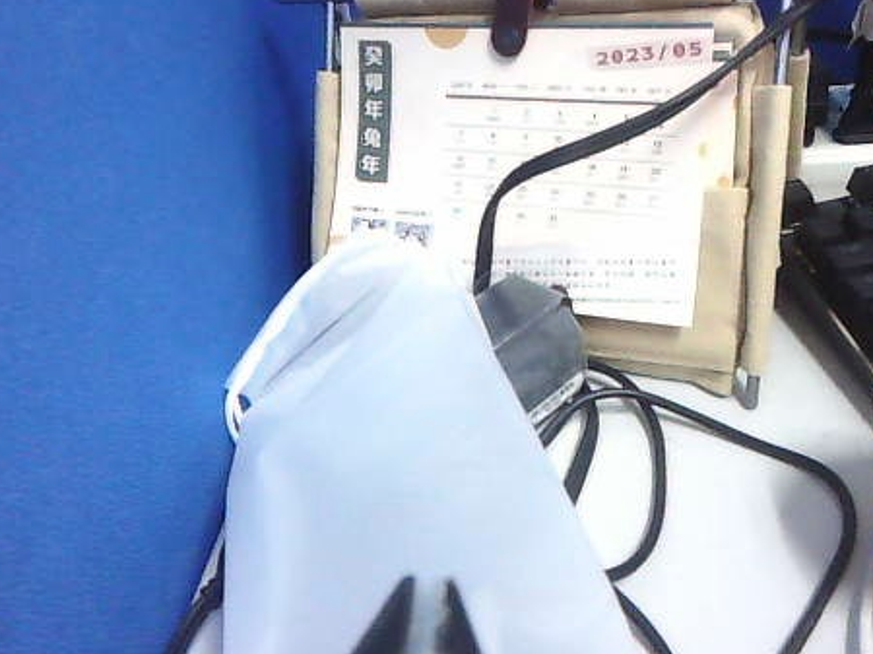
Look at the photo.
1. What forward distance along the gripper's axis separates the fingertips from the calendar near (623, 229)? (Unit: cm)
23.9
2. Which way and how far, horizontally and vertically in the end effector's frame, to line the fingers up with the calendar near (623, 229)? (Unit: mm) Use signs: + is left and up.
-50, -84
